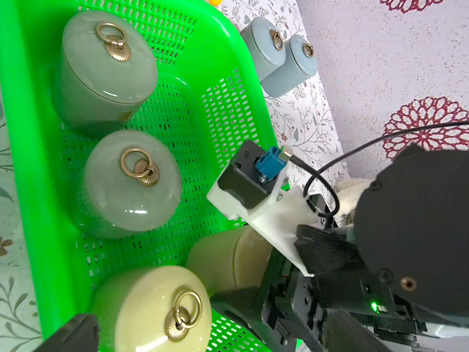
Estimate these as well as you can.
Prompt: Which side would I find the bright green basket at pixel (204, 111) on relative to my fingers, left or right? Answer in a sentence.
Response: For alignment with the bright green basket at pixel (204, 111), the direction of travel is left.

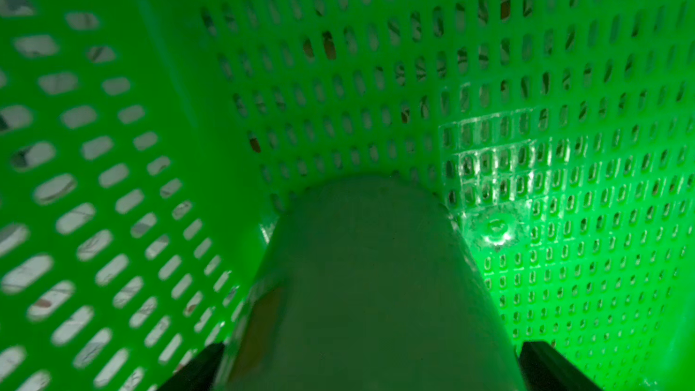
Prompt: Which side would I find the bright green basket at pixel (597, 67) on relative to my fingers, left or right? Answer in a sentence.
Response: For alignment with the bright green basket at pixel (597, 67), the direction of travel is right.

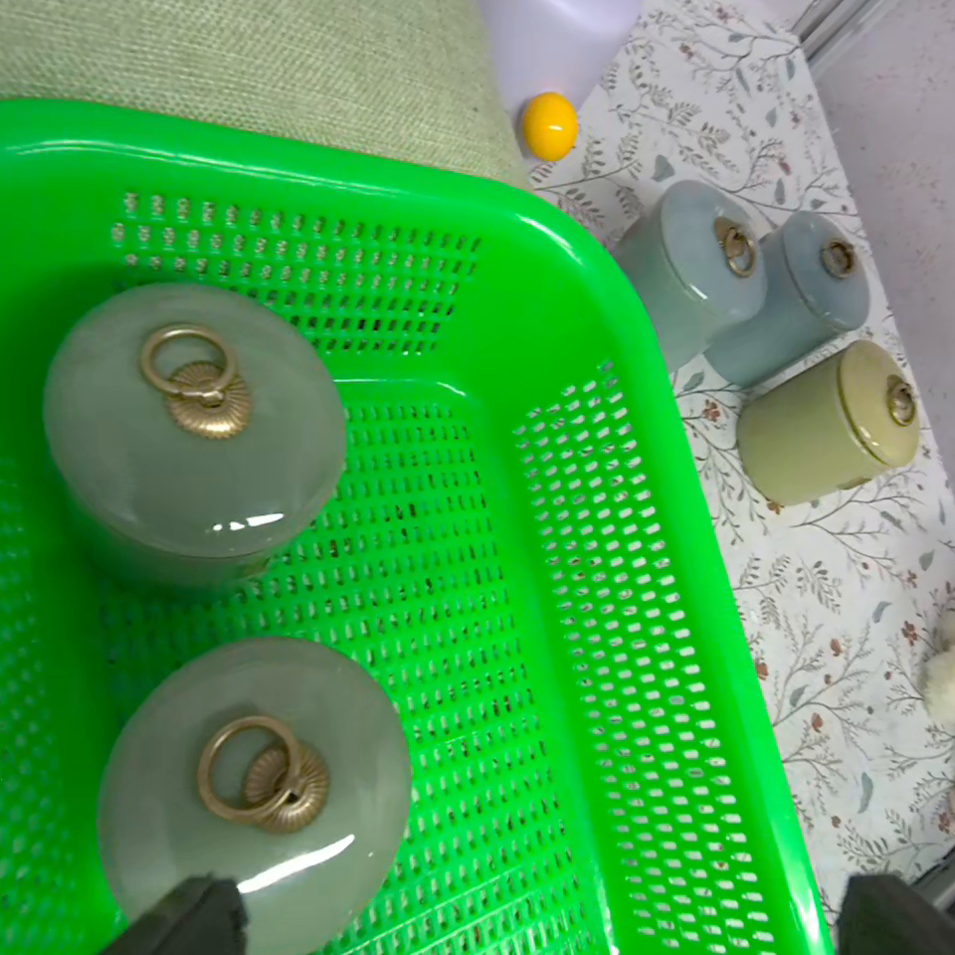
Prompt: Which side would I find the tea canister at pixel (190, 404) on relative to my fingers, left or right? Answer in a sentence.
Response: For alignment with the tea canister at pixel (190, 404), the direction of travel is left.

